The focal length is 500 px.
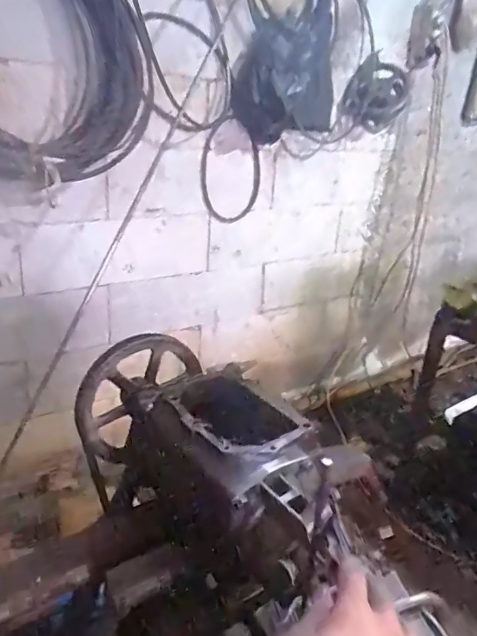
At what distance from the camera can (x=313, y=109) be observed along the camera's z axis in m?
1.599

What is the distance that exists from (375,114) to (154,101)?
2.862 feet

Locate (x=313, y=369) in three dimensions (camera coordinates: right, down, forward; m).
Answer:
(0.318, 0.220, 2.163)

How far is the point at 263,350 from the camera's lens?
2006mm

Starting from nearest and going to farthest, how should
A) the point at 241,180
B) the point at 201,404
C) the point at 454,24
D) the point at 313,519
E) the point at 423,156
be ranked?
the point at 313,519
the point at 201,404
the point at 241,180
the point at 454,24
the point at 423,156

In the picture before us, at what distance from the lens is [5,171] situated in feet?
3.994

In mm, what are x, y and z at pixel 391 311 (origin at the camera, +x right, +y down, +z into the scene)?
(649, -27, 2156)

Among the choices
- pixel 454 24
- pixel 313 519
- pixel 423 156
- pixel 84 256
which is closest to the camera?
pixel 313 519

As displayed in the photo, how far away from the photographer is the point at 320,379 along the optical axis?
2.181m

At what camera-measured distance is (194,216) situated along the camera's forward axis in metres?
1.574

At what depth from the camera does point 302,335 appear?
2061 millimetres

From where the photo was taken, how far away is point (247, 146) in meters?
1.580

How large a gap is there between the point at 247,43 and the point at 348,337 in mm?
1244

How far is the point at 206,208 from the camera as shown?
1.596 meters

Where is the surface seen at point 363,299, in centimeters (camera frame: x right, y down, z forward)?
(51.6, -7.7, 209.5)

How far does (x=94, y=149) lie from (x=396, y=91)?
1093mm

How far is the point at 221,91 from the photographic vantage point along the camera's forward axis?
1.427 meters

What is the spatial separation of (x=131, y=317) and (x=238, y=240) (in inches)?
17.55

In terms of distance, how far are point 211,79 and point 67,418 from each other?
1112mm

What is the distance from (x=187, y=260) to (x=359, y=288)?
0.807 meters

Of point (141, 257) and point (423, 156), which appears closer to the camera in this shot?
point (141, 257)

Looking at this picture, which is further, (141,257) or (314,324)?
(314,324)

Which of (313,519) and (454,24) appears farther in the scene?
(454,24)
